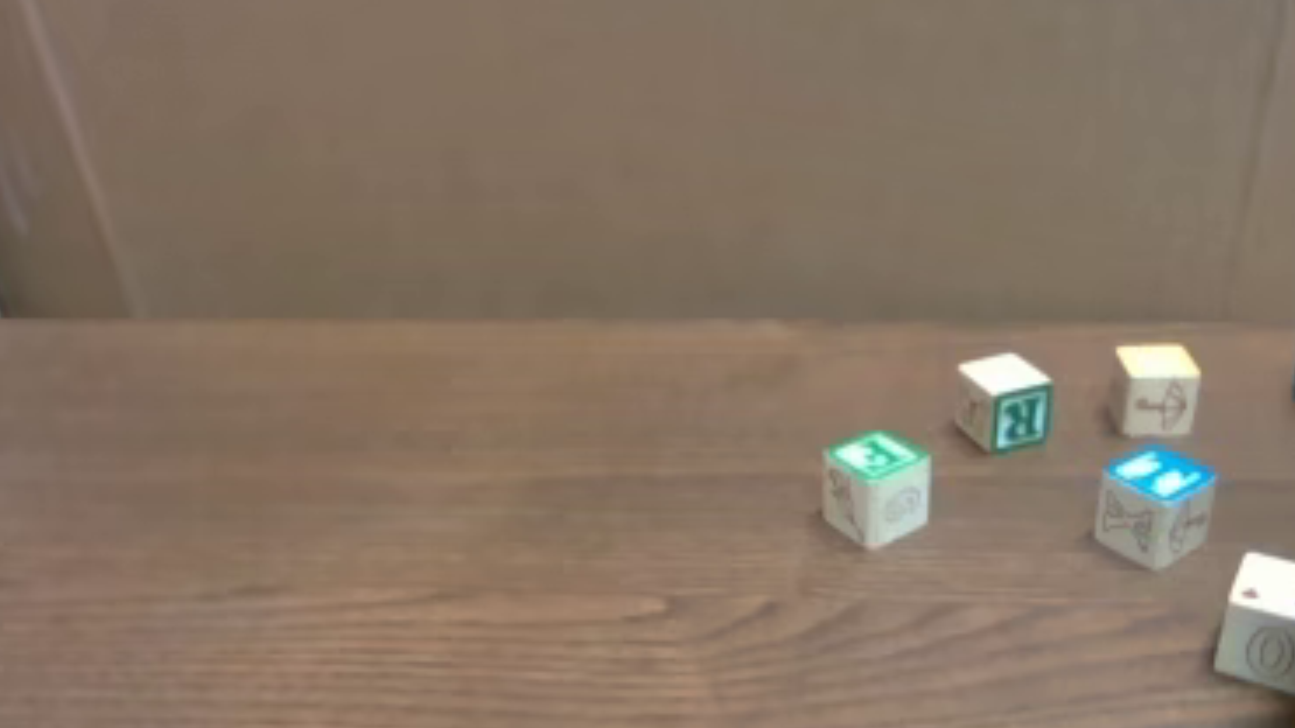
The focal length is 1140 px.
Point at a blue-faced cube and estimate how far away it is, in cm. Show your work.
Position in the image: (1156, 488)
Edge pixels: (1146, 564), (1164, 453)
Size in pixels = √((1164 − 1146)² + (564 − 453)²) = 112 px
Actual size ≈ 4.1 cm
Depth = focal length × actual size ÷ size in pixels = 1140 × 4.1 ÷ 112 = 41.7 cm
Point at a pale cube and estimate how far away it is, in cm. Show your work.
Position in the image: (1282, 610)
Edge pixels: (1264, 683), (1293, 564)
Size in pixels = √((1293 − 1264)² + (683 − 564)²) = 122 px
Actual size ≈ 3.8 cm
Depth = focal length × actual size ÷ size in pixels = 1140 × 3.8 ÷ 122 = 35.5 cm
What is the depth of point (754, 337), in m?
0.599
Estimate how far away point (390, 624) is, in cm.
39.7
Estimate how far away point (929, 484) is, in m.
0.465
